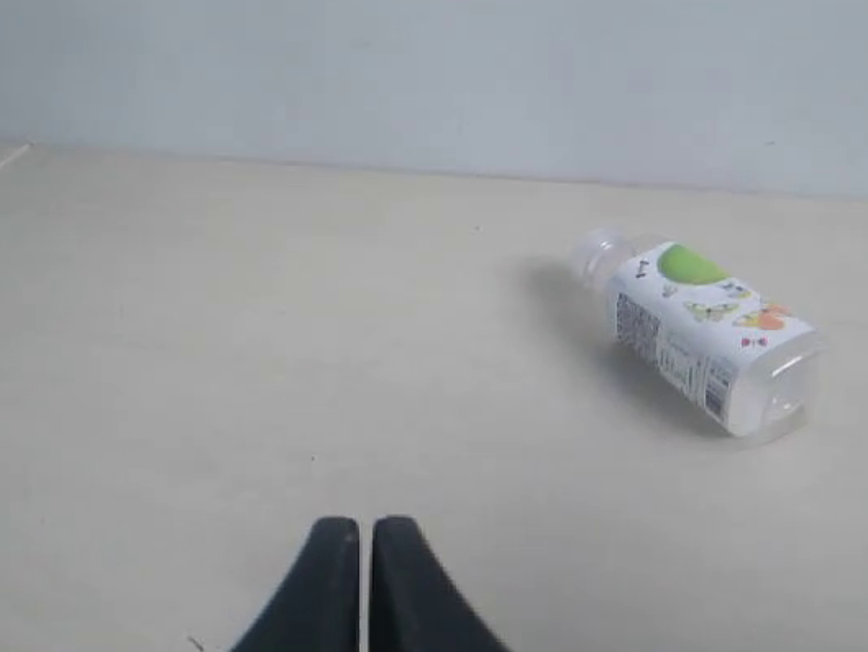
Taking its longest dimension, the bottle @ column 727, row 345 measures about 18.0 cm.
